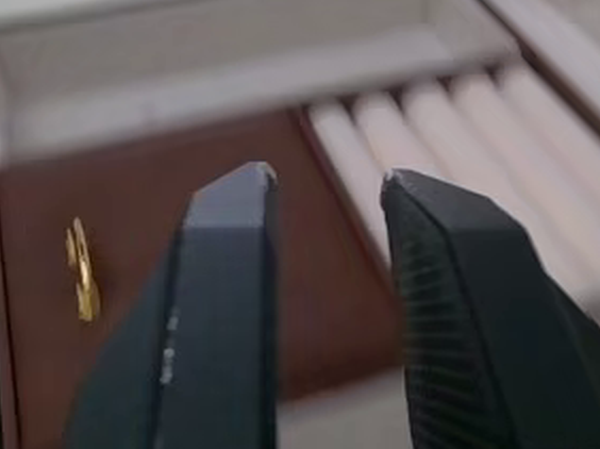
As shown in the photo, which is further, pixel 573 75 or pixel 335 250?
pixel 573 75

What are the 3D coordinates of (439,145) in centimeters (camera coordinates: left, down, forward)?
(-3.4, -2.0, 20.7)

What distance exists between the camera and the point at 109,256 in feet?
0.59

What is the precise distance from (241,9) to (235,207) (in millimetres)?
186

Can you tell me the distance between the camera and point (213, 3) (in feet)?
0.82

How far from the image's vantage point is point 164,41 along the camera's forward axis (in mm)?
251

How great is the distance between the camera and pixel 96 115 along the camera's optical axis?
252 mm

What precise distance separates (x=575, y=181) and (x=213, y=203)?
0.14m

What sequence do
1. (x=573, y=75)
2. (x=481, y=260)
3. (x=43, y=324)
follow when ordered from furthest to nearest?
(x=573, y=75)
(x=43, y=324)
(x=481, y=260)

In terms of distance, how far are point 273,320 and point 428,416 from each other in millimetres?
22

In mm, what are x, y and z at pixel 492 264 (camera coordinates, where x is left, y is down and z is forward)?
(-17, 3, 75)

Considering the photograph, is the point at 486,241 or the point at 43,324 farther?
the point at 43,324

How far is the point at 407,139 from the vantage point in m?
0.21

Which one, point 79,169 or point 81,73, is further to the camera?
point 81,73

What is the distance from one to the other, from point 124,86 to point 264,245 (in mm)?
194

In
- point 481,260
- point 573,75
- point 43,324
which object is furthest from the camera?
point 573,75

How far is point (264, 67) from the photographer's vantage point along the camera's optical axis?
0.27 m

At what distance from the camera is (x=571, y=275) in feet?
0.59

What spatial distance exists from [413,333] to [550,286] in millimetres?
19

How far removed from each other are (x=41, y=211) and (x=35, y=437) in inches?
2.18

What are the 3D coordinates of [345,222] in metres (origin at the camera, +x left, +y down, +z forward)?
(-0.010, -0.001, 0.187)

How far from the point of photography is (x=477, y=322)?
69 mm

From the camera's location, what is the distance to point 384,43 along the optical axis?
27.2 cm
